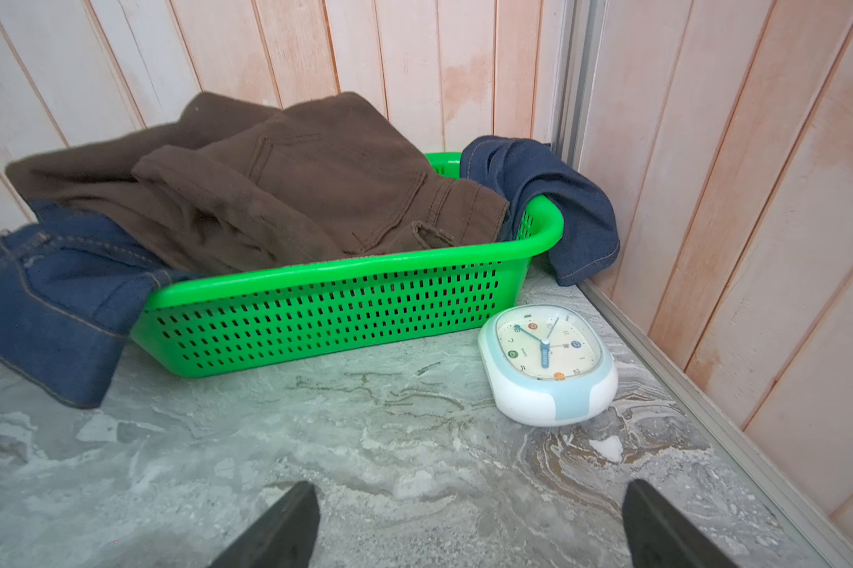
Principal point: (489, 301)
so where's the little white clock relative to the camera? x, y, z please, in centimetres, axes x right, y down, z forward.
(5.7, 4.2, 25.2)
